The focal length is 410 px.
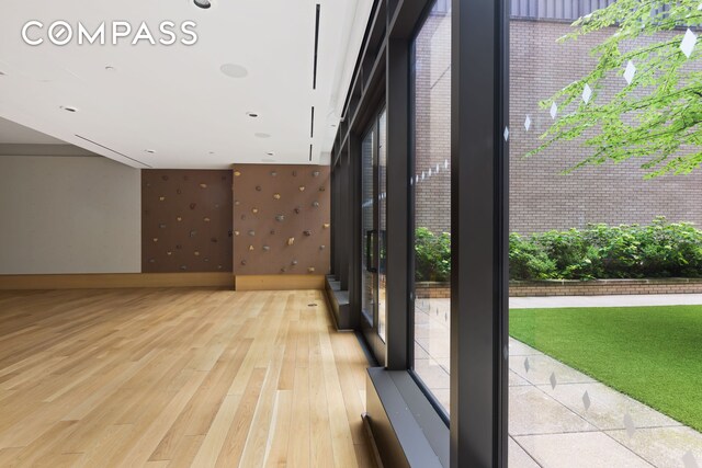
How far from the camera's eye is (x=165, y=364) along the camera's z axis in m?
3.74

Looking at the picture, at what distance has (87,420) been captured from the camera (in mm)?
2602

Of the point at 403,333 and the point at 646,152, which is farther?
the point at 403,333

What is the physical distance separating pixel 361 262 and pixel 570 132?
4.02 m

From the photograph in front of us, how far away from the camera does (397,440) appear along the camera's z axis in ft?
5.49

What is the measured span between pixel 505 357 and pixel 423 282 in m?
1.08

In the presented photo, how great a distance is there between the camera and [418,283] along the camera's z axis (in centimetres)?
250

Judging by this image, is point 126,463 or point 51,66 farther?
point 51,66

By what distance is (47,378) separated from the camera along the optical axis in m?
3.39

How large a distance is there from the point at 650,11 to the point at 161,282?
10.3m

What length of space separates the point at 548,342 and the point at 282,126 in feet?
17.8

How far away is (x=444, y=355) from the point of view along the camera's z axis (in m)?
2.00

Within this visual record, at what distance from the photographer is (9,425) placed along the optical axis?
255 cm

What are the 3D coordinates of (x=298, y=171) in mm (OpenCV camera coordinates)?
(-1190, -1429, 9328)

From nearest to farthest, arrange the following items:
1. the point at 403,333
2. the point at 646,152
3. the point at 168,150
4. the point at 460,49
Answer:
the point at 646,152 < the point at 460,49 < the point at 403,333 < the point at 168,150

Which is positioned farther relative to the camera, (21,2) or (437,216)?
(21,2)

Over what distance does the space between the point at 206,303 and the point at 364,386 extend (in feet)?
16.3

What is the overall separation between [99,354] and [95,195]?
6.81 metres

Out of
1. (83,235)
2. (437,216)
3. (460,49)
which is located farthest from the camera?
(83,235)

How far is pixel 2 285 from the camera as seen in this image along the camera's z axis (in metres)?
9.23

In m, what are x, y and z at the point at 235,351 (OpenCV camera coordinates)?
(-1.17, 1.19, 4.14)

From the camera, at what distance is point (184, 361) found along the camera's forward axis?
3.83 m

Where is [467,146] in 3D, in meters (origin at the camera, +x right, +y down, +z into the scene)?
(0.38, -0.28, 1.32)
